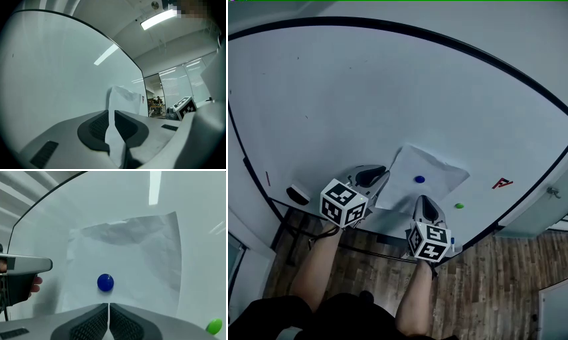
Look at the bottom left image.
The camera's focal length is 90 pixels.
Determine whether the blue magnet at (105, 283) is narrower than 7 cm. Write 1 for yes and 0 for no.
=> 1
How far away does the paper at (140, 250) sit from the point where this was shot?
=> approximately 14.1 cm
